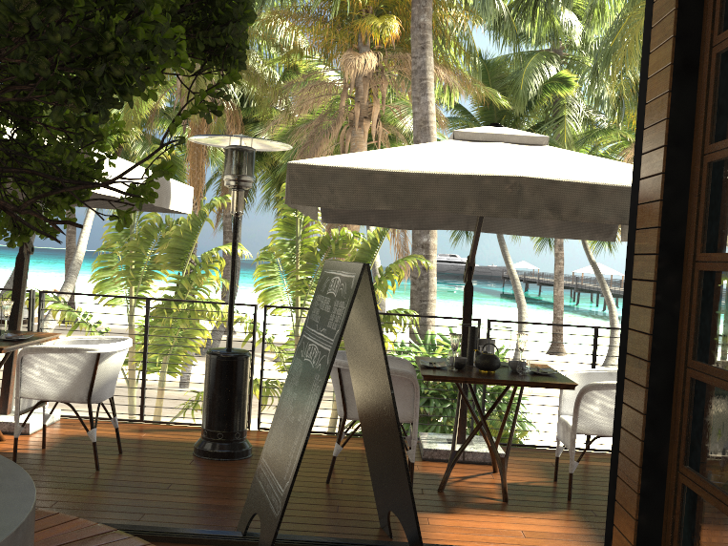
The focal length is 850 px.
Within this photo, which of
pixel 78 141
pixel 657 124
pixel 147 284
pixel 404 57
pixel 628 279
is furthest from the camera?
pixel 404 57

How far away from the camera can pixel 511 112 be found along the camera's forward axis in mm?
33015

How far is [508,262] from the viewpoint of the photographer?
30078 millimetres

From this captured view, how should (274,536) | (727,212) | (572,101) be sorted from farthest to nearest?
1. (572,101)
2. (274,536)
3. (727,212)

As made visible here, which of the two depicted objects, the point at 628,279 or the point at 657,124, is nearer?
the point at 657,124

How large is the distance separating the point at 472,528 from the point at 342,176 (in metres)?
2.00

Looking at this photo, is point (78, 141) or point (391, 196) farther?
point (391, 196)

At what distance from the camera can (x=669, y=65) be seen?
369 centimetres

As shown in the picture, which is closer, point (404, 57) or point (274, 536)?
point (274, 536)

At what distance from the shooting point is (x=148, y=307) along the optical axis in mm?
6621

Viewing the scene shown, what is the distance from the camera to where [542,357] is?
119 ft

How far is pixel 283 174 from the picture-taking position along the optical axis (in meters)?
32.6

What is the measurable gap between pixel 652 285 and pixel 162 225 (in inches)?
346

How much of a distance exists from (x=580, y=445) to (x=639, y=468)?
13.5m

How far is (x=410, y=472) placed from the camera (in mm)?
5201

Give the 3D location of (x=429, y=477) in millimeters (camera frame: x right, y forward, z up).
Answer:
(432, 5517, -1343)

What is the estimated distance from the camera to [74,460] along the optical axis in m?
5.41

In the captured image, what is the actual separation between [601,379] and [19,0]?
16.9ft

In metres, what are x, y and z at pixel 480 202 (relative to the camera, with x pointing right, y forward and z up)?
(0.59, 4.29, 0.36)

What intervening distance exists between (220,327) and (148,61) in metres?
27.2

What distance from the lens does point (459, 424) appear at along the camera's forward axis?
6.21 meters

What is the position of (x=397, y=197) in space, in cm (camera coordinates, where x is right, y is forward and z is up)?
(17, 430, 38)

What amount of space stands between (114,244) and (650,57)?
972cm
